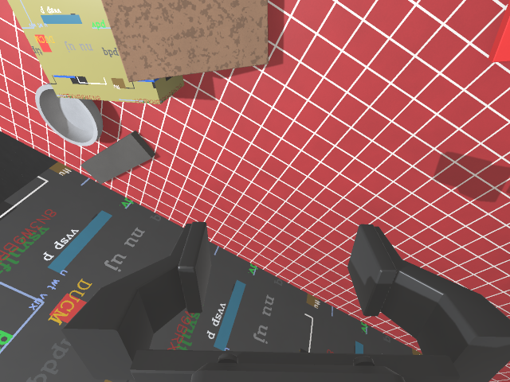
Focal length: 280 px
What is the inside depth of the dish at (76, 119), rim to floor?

1.7 cm

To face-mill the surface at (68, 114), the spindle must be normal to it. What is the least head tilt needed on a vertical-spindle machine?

2°

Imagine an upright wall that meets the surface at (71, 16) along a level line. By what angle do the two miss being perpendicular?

0°

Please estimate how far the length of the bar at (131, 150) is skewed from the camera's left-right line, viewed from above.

32°

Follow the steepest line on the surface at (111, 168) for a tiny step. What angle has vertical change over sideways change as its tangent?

0°

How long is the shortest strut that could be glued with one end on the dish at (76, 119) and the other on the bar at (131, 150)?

1.5 cm

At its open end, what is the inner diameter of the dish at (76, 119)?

6.1 cm

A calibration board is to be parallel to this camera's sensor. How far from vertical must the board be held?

47°

